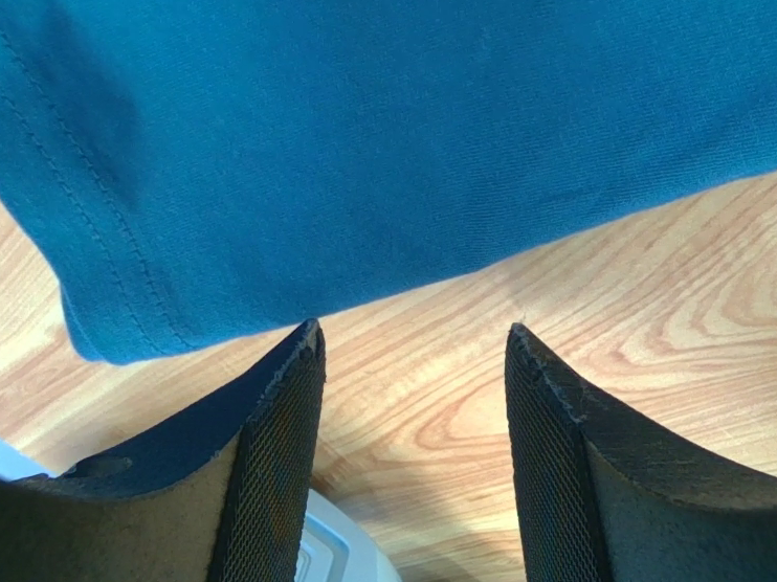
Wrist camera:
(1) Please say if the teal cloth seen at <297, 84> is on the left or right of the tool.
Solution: Left, no doubt.
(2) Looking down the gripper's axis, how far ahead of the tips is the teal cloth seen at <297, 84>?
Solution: 2.8 cm.
